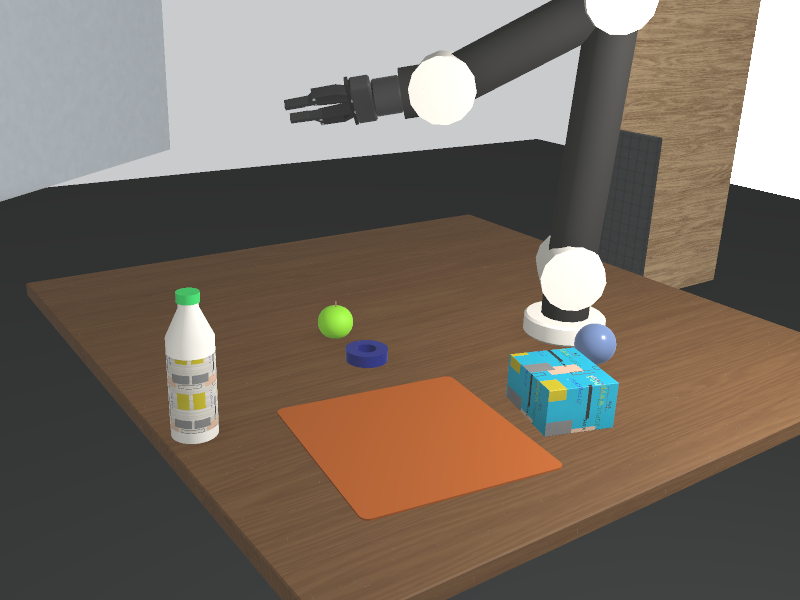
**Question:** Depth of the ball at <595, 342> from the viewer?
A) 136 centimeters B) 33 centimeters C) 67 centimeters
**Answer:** A

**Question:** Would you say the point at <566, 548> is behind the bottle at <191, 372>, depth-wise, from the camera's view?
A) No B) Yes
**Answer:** B

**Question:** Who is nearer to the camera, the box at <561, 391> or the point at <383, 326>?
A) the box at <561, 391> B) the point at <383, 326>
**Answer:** A

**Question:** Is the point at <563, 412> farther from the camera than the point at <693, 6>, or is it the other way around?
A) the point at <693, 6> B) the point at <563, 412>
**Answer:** A

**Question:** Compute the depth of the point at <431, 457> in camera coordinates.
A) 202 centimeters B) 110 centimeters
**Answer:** B

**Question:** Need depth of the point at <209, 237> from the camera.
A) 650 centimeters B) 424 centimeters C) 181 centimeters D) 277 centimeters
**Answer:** B

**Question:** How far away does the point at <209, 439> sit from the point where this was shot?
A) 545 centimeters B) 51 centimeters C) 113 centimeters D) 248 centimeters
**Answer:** C

